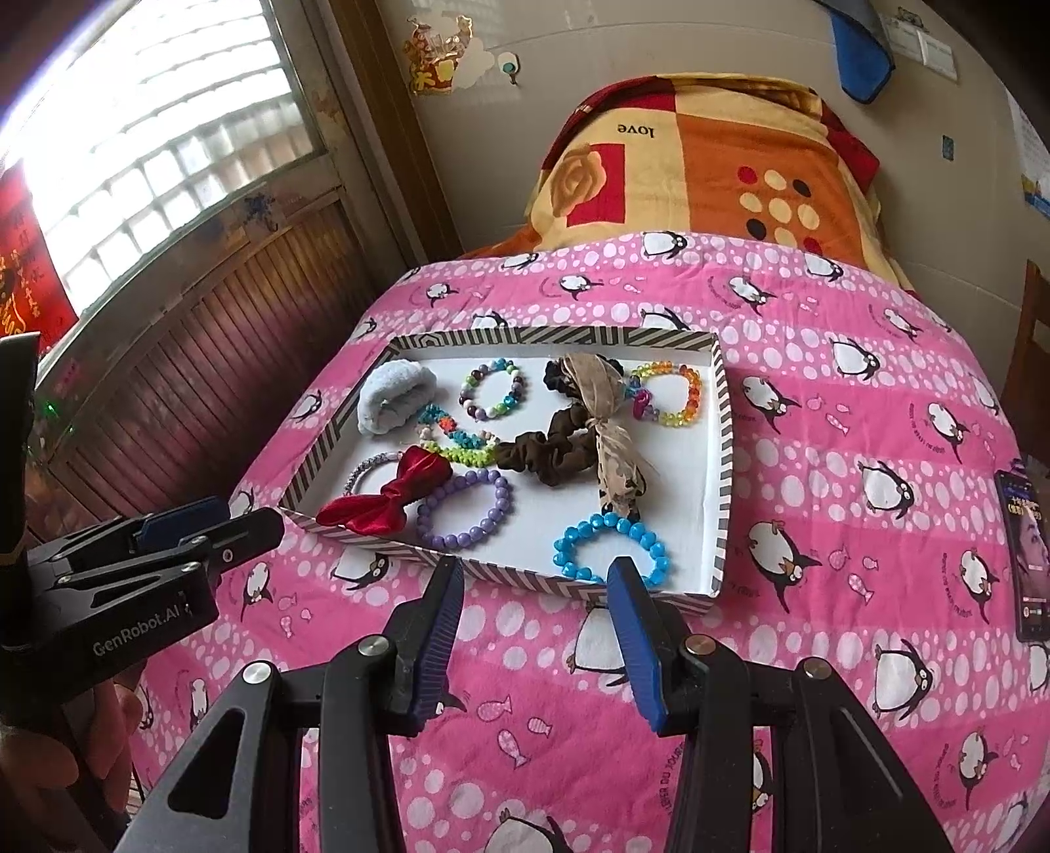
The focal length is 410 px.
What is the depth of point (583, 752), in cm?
17.3
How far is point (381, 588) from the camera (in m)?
0.262
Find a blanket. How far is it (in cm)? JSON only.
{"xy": [869, 558], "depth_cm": 19.0}
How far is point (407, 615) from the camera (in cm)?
8.9
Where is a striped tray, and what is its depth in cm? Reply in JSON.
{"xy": [603, 338], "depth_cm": 34.0}
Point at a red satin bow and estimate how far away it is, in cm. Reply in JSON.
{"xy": [420, 469], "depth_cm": 28.3}
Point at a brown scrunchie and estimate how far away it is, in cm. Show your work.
Pixel: (559, 454)
Endpoints: (513, 470), (594, 430)
Size in pixels = √((594 − 513)² + (470 − 430)²) = 90 px
Physical size ≈ 6.2 cm
Depth = focal length × physical size ÷ size in pixels = 410 × 6.2 ÷ 90 = 28.2 cm
